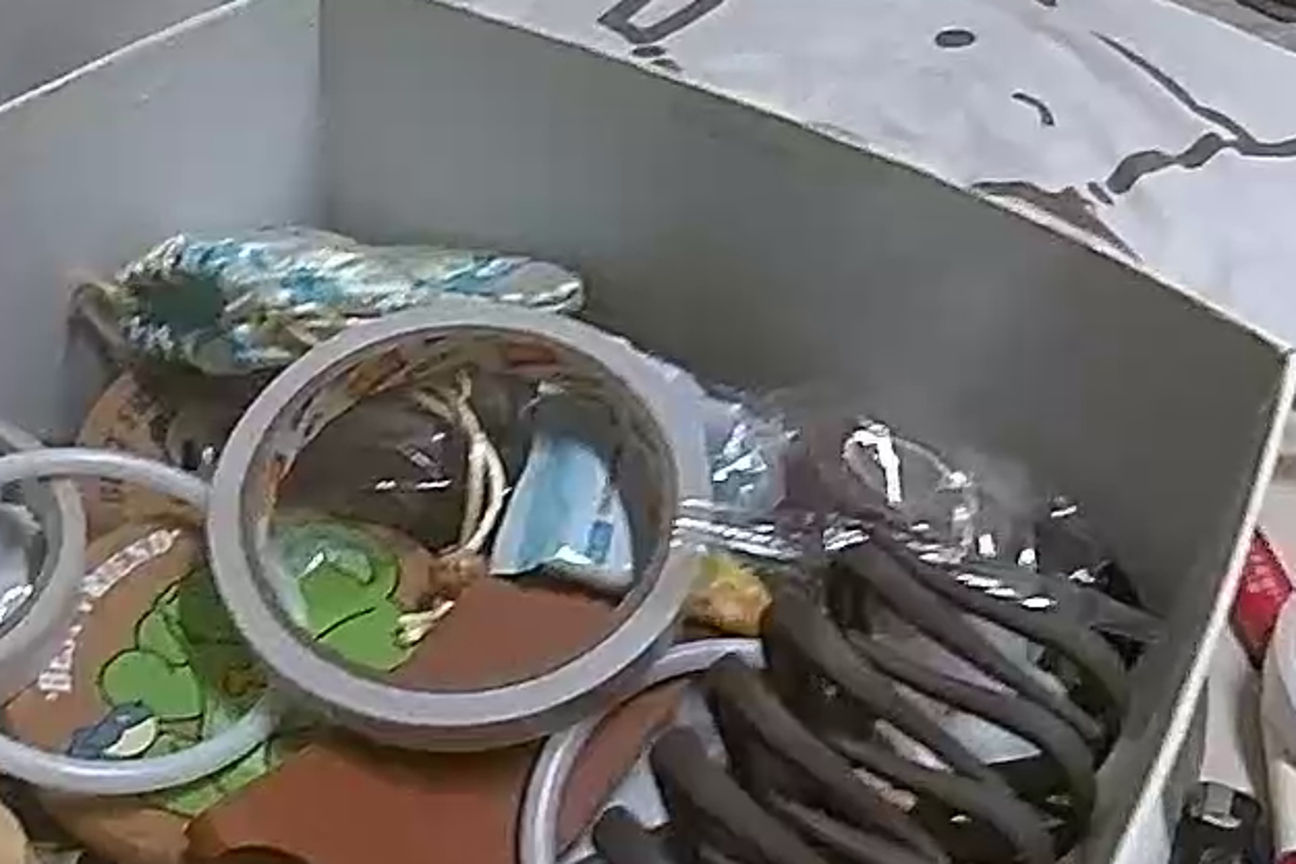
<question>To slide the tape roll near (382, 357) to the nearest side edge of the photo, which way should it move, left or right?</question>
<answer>left</answer>
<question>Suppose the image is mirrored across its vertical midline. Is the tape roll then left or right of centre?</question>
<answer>right</answer>
